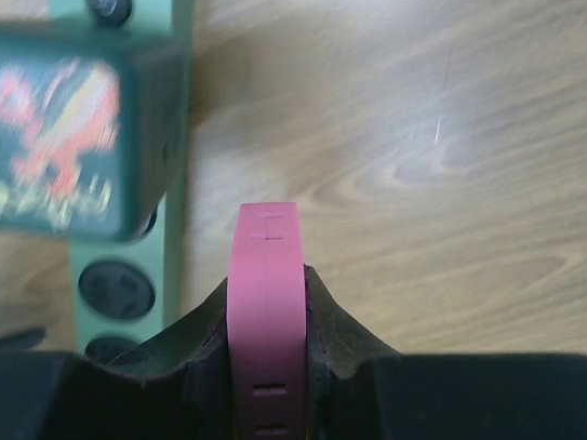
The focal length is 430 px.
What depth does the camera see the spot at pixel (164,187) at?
15.2 centimeters
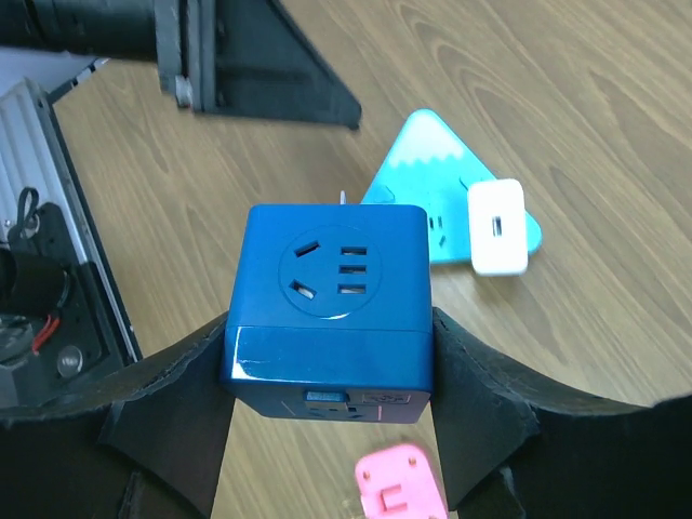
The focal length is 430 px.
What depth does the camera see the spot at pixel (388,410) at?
13.2 centimeters
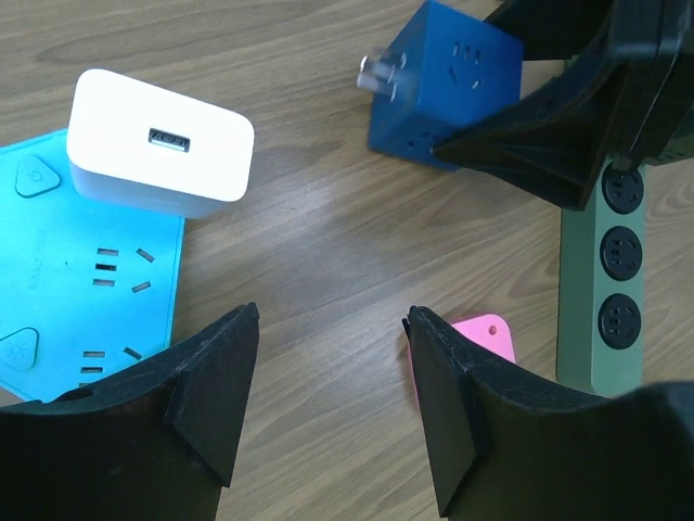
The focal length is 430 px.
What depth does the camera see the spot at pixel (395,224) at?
25.6 centimeters
